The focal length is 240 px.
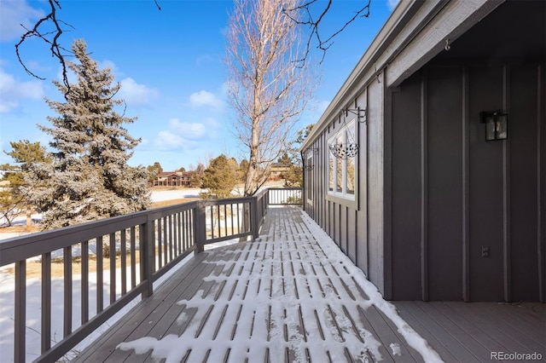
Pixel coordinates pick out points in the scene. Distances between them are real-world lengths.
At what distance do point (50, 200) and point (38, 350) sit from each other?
7606 millimetres

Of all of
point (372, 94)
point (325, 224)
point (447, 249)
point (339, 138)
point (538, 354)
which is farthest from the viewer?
point (325, 224)

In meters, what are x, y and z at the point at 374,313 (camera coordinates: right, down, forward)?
(0.86, 1.12, 2.07)

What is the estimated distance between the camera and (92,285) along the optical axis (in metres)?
5.08

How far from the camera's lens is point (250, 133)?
769 centimetres

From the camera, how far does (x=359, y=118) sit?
3020mm

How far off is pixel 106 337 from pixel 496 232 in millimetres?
3324

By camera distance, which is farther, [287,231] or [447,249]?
[287,231]

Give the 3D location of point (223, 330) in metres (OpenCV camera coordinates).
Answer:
(-0.37, 1.11, 1.82)

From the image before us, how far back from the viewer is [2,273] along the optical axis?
6723mm

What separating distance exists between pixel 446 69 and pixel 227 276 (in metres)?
3.12

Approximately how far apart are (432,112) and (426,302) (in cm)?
175

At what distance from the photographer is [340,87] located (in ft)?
11.7

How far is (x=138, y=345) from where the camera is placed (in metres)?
1.67

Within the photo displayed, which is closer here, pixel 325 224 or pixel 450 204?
pixel 450 204

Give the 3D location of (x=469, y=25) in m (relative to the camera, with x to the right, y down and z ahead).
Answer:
(1.10, -0.88, 1.36)

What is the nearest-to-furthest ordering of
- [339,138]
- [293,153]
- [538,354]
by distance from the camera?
[538,354]
[339,138]
[293,153]

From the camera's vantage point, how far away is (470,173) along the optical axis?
2230mm

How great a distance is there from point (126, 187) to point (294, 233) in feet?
25.6

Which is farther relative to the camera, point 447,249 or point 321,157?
point 321,157

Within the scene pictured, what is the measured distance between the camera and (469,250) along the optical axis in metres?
2.22

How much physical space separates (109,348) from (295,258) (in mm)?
2422

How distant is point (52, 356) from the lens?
4.59 ft
